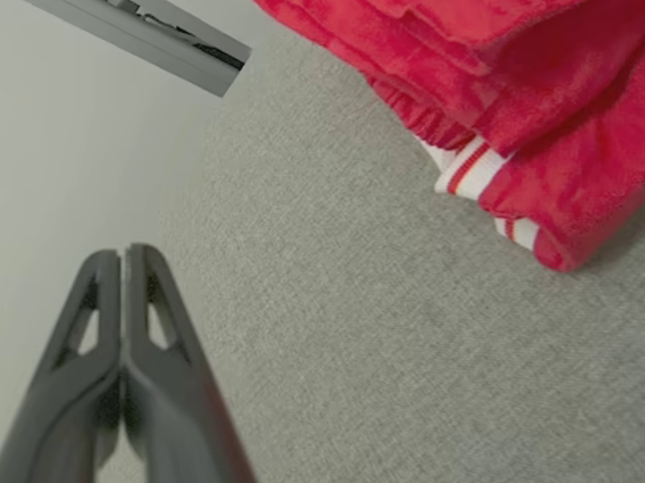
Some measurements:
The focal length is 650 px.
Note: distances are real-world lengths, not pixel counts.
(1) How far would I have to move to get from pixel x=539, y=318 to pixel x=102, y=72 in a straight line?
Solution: About 60.0 cm.
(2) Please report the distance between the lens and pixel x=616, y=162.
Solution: About 18.6 cm.
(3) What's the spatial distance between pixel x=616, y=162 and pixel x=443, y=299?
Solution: About 6.9 cm.
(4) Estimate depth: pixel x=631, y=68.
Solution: About 19.1 cm.
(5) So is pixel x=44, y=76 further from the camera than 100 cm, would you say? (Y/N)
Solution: N.
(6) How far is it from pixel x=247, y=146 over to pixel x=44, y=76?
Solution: About 38.6 cm.
